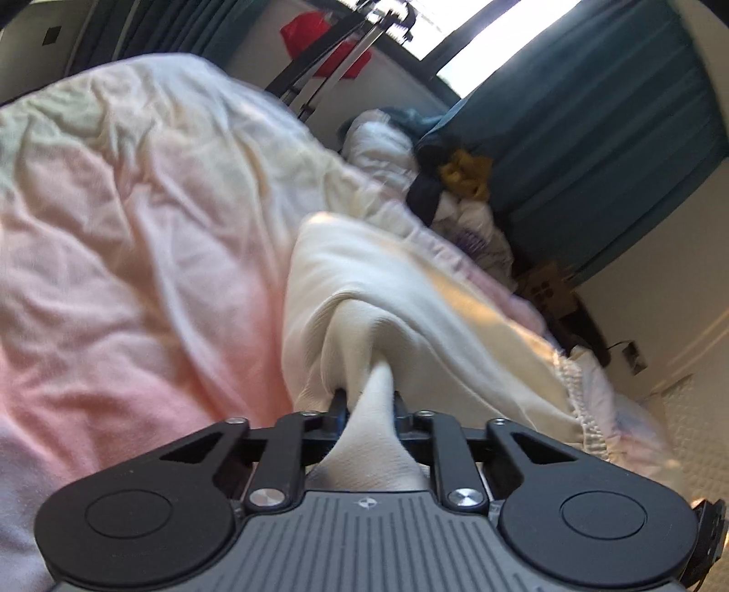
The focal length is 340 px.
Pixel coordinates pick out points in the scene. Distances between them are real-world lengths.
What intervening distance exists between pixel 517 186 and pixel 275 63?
138.1cm

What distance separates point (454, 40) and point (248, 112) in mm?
1590

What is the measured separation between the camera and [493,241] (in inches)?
50.26

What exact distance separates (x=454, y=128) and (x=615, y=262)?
1.535 metres

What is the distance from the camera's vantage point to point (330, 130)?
141.0 cm

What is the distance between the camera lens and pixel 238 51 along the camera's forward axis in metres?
1.156

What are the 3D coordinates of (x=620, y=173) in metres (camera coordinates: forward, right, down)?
(1.510, 1.494, -0.868)

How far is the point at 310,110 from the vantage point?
1128 mm

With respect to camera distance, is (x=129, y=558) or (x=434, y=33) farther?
(x=434, y=33)

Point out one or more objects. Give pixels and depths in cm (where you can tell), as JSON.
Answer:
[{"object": "cream knit garment", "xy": [410, 310]}, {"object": "folded metal rack", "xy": [314, 56], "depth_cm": 64.8}, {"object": "teal curtain", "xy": [592, 127], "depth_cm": 134.9}]

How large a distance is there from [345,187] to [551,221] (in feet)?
5.672

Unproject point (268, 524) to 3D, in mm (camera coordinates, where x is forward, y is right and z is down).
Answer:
(52, -19, 38)

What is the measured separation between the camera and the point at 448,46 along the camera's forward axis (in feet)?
4.320

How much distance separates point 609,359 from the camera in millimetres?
1618

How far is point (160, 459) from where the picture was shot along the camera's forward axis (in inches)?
2.62

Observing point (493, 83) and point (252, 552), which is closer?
point (252, 552)

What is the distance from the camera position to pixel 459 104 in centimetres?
127.5

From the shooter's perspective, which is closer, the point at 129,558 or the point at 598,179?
the point at 129,558
